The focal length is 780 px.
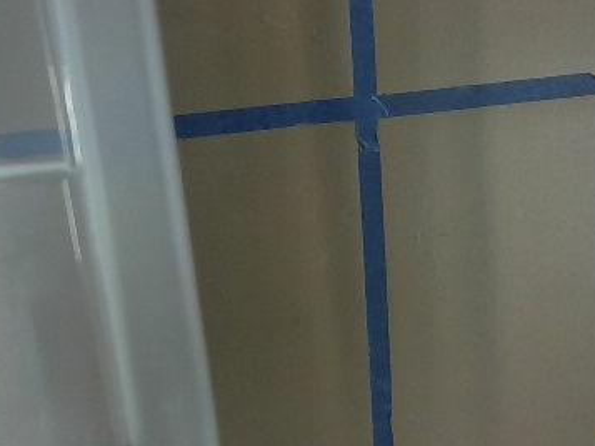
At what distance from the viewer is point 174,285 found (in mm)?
331

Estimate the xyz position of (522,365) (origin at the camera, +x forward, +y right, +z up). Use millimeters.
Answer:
(374, 108, -68)

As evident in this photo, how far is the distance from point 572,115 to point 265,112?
0.452 ft

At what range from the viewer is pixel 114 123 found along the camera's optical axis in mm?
307

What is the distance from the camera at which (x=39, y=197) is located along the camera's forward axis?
310 millimetres

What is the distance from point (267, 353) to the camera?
0.348m

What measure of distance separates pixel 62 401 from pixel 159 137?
0.401 feet

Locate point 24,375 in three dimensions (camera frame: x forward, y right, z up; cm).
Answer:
(33.0, -11.5, -6.4)

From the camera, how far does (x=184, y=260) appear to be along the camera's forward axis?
0.328 m

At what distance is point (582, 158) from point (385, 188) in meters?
0.093

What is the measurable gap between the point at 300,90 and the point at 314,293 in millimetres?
90

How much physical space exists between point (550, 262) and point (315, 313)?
0.113 metres

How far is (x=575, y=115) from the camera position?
34.3cm

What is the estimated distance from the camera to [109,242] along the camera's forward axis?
32.1cm

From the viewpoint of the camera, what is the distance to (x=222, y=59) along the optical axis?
0.308m

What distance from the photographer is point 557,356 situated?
377 millimetres

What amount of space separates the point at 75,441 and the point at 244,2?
0.201m

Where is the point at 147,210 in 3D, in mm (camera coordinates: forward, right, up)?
(320, -62, 5)
